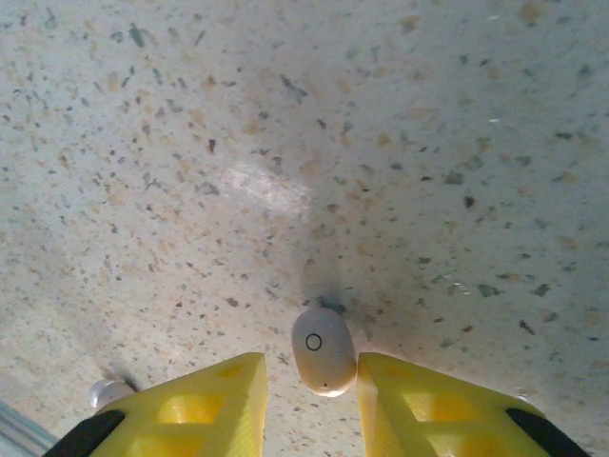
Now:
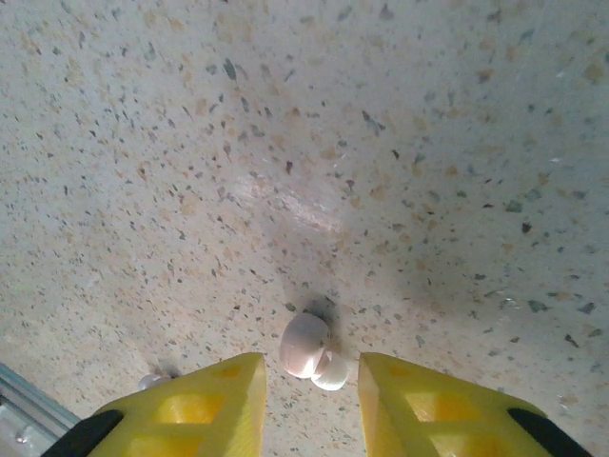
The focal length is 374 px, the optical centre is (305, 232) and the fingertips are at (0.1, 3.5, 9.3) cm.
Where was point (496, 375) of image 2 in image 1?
[451, 368]
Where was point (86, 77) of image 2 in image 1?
out of view
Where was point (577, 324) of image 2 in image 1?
[531, 308]
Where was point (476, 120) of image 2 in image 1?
[404, 78]
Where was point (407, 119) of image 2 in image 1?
[330, 81]
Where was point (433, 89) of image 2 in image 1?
[355, 44]
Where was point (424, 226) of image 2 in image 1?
[361, 205]
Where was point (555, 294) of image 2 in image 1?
[506, 276]
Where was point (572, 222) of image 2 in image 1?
[518, 193]
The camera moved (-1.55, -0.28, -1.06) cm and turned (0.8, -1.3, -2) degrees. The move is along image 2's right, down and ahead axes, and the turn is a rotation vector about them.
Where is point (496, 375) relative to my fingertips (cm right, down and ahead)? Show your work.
In image 1: (451, 368)
Lens distortion: small
With the camera's turn undone = (451, 368) rotated by (-0.8, 1.3, 2) degrees = (457, 380)
Disparity in x = 457 − 496 = -39 px
Pixels from centre = 457 − 305 = 152 px
Depth = (focal length × move right − pixels from centre × move ahead) ÷ disparity = (374 × (-1.55) − 152 × (-1.06)) ÷ (-39) = (-579.7 − (-161.12)) ÷ (-39) = -418.58 ÷ (-39) = 10.7 cm
Right of the camera = (x − centre x) × depth ÷ focal length = (496 − 305) × 10.7 ÷ 374 = 5.5 cm
Down from the camera = (y − centre y) × depth ÷ focal length = (375 − 232) × 10.7 ÷ 374 = 4.1 cm
From the fingertips = (right, down, depth) − fingertips = (5.5, 4.1, 10.7) − (0.1, 3.5, 9.3) = (5.4, 0.6, 1.4) cm
Between the fingers? no
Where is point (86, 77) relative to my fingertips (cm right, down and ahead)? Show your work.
In image 1: out of view, so can't triangulate
Depth by eye ≈ 11.9 cm
Right of the camera = (x − centre x) × depth ÷ focal length = (86 − 305) × 11.9 ÷ 374 = -7.0 cm
Down from the camera = (y − centre y) × depth ÷ focal length = (77 − 232) × 11.9 ÷ 374 = -4.9 cm
From the fingertips = (right, down, depth) − fingertips = (-7.0, -4.9, 11.9) − (0.1, 3.5, 9.3) = (-7.1, -8.4, 2.6) cm
Between the fingers? no
